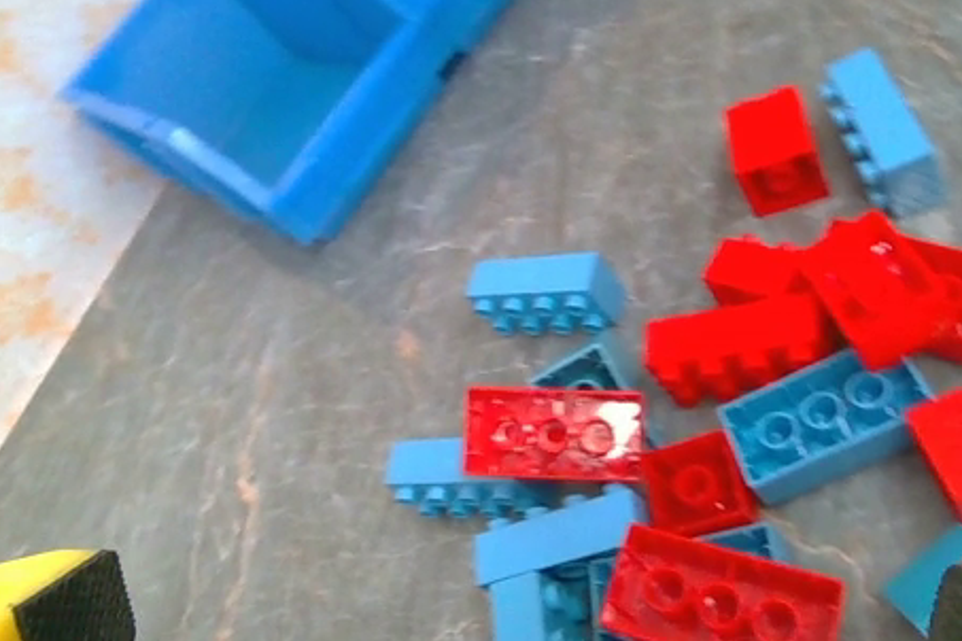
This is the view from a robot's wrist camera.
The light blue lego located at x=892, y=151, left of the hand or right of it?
right
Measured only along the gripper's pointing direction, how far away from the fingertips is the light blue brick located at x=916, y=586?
4.2 inches
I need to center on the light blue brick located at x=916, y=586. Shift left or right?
right
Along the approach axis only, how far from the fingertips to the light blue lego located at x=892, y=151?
8.9 inches
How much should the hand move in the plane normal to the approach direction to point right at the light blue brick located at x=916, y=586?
right 4.3 inches, then down 4.3 inches
